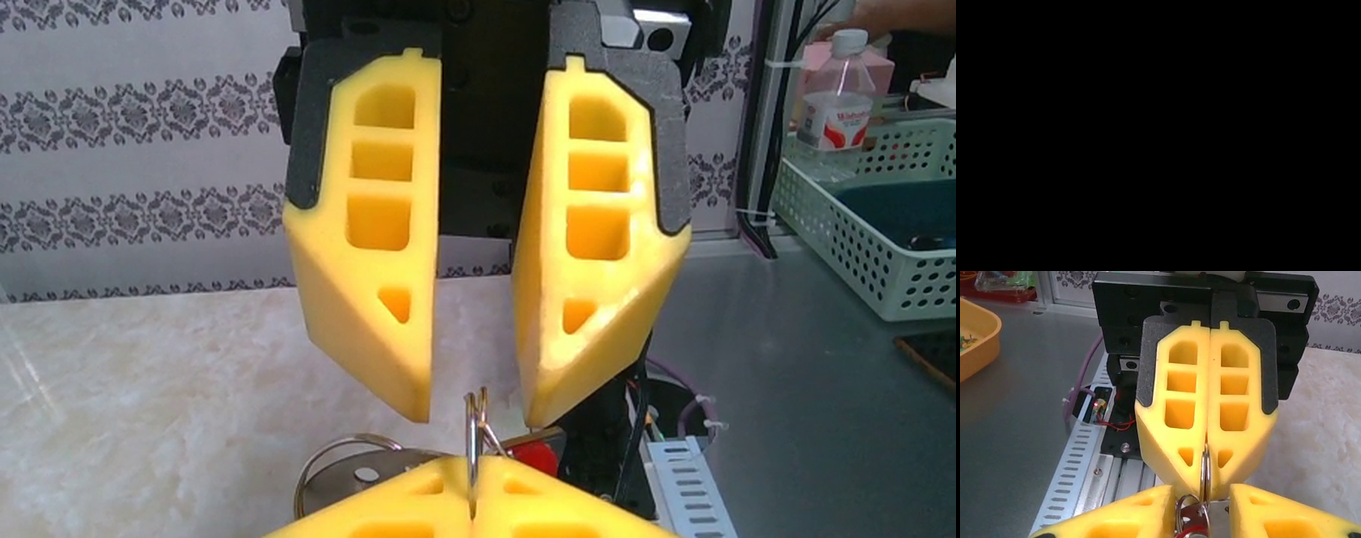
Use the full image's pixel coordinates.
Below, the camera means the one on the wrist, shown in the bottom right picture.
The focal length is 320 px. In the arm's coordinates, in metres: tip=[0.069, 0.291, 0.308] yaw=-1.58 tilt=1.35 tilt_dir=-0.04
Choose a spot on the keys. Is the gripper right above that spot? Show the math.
Keys: pixel (1189, 521)
Where the gripper would land: (1200, 509)
Gap right in the image ~ -0.002 m
Gap up in the image ~ 0.002 m
Image right, in the arm's axes = (cos(yaw), sin(yaw)) = (cos(-1.58), sin(-1.58)) = (-0.009, -1.000)
Image up, in the arm's axes = (-sin(yaw), cos(yaw)) = (1.000, -0.009)
Move = gap right * image right + gap up * image up = -0.002 * (-0.009, -1.000) + 0.002 * (1.000, -0.009) = (0.002, 0.002) m
Target = tip + move = (0.069, 0.291) + (0.002, 0.002) = (0.071, 0.293) m
Distance to move = sqrt(0.002**2 + 0.002**2) = 0.003 m
Lined up (within 0.02 m)? 0.003 < 0.02, so yes
